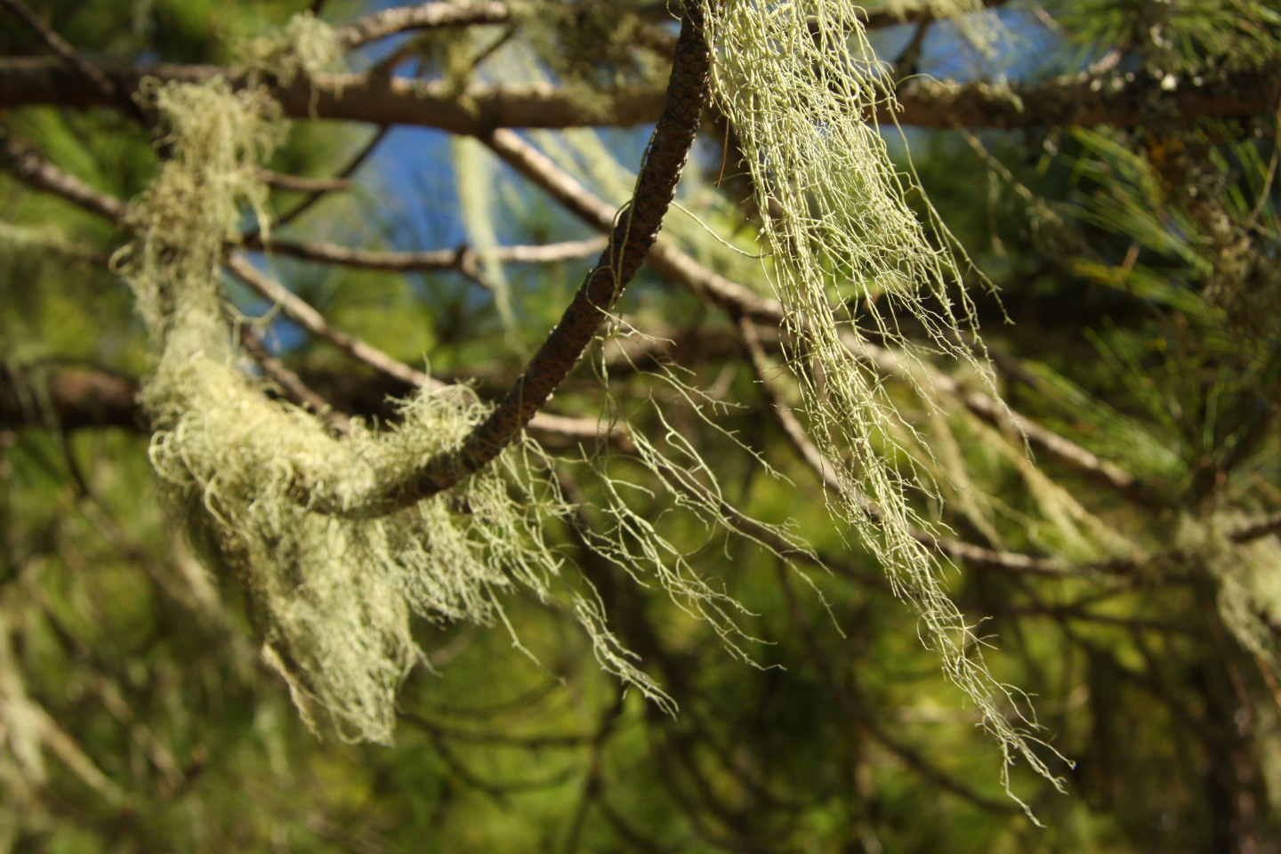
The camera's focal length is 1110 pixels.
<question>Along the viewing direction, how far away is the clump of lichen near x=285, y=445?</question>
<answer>I'd estimate 27.8 centimeters.</answer>
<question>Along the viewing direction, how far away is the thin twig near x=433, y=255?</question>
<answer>I'd estimate 45.5 centimeters.</answer>
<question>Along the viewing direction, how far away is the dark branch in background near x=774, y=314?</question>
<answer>I'd estimate 41.2 centimeters.</answer>
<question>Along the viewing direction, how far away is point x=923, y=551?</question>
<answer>I'd estimate 21.5 centimeters.</answer>
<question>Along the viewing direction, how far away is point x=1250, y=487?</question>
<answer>I'd estimate 38.1 centimeters.</answer>
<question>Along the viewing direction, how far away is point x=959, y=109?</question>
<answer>I'd estimate 33.3 centimeters.</answer>
